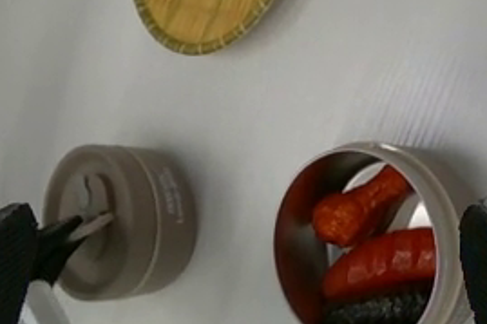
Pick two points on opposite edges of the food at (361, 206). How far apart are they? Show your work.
Physical size: about 2.7 cm
Edge pixels: (353, 189), (374, 231)
Size in pixels = sqrt((374 - 353)^2 + (231 - 189)^2) = 47 px
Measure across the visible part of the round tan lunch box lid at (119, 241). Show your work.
Physical size: about 10.9 cm
Edge pixels: (119, 147), (119, 297)
Size in pixels = 297 - 147 = 150 px
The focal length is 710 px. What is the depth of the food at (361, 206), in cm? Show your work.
Distance from the camera = focal length * physical size / size in pixels = 710 * 2.7 / 47 = 40.8 cm
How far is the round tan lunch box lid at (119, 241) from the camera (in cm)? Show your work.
Distance from the camera = focal length * physical size / size in pixels = 710 * 10.9 / 150 = 51.6 cm
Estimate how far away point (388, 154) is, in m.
0.372
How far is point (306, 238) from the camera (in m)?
0.424
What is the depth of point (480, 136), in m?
0.388
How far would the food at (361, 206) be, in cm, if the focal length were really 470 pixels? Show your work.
Distance from the camera = focal length * physical size / size in pixels = 470 * 2.7 / 47 = 27.0 cm
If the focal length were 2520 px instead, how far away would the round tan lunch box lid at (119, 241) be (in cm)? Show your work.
Distance from the camera = focal length * physical size / size in pixels = 2520 * 10.9 / 150 = 183.1 cm
